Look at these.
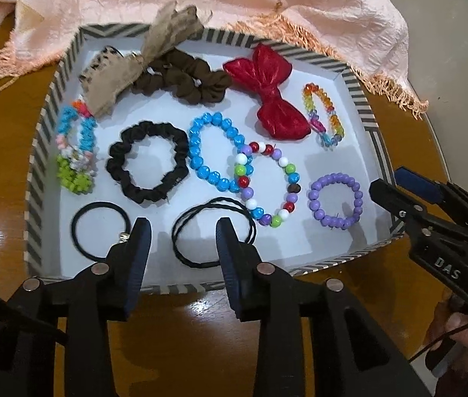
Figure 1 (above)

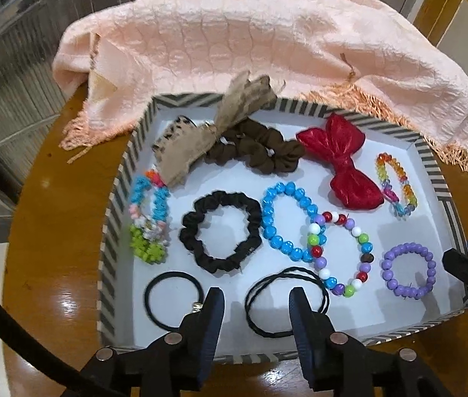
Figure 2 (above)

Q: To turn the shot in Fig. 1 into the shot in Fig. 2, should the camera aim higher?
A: Yes.
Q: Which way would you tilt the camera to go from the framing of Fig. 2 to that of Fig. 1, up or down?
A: Down.
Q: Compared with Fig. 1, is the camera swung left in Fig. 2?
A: Yes.
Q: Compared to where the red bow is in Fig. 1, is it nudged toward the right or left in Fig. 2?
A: Right.
